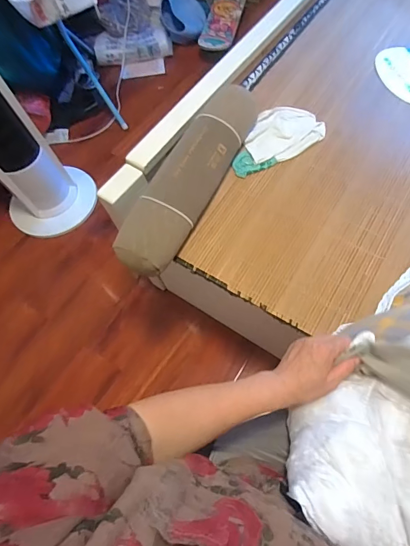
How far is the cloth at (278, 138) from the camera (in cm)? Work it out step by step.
Endpoints: (232, 163), (325, 125)
Real size ≈ 24.3 cm
Size in pixels = √((325 − 232)² + (163 − 125)²) = 100 px
Focal length ≈ 390 px
Depth = focal length × real size / size in pixels = 390 × 24.3 / 100 = 94.8 cm
